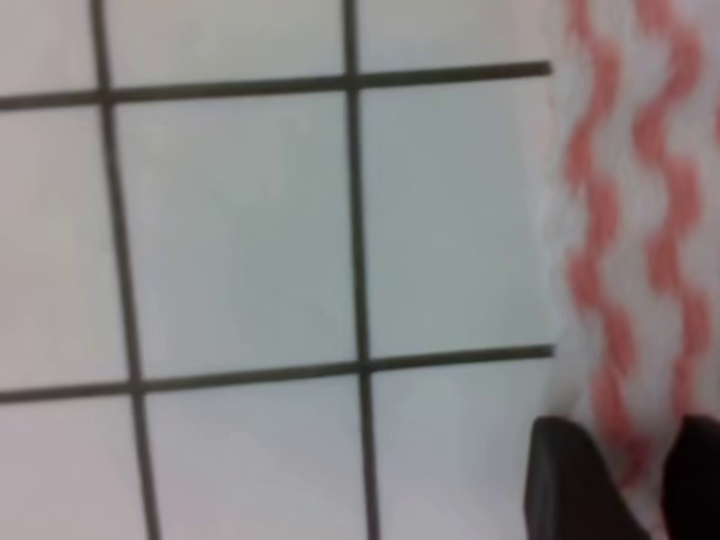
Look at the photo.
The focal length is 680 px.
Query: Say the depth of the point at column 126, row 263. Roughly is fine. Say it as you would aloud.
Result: Thirteen centimetres.
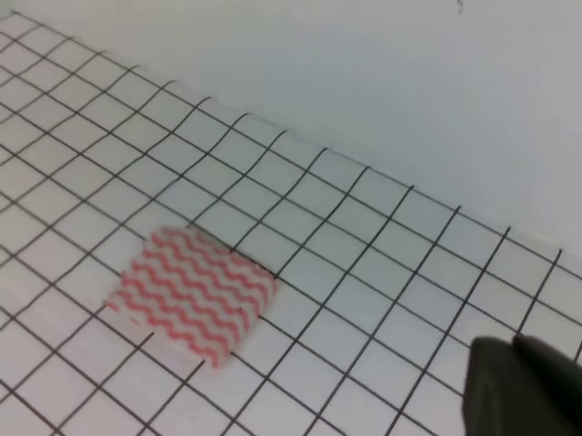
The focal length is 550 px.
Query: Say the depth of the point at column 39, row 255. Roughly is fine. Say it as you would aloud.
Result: Forty-nine centimetres.
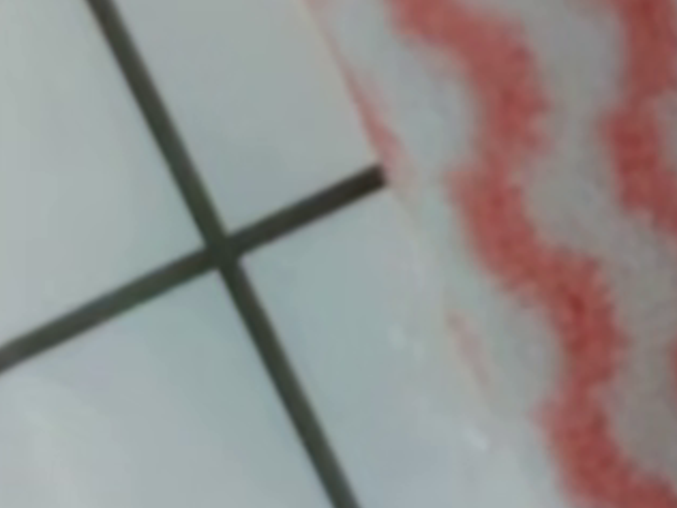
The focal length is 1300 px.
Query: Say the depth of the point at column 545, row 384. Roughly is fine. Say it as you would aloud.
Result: Twelve centimetres.
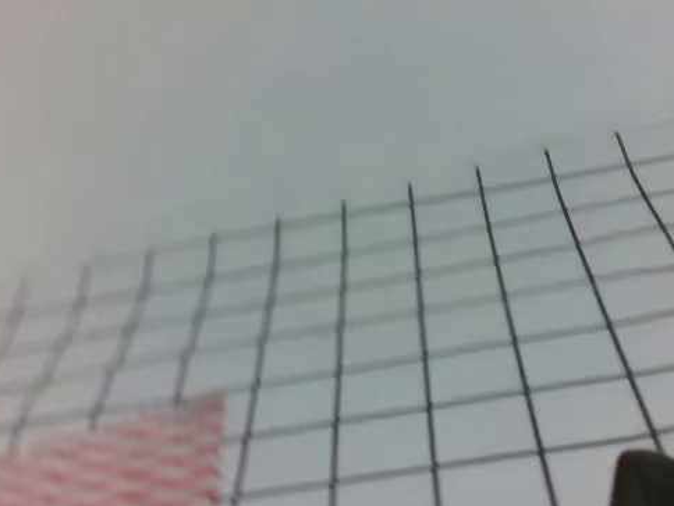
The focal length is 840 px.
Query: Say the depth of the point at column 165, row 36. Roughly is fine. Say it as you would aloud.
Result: Fifty-five centimetres.
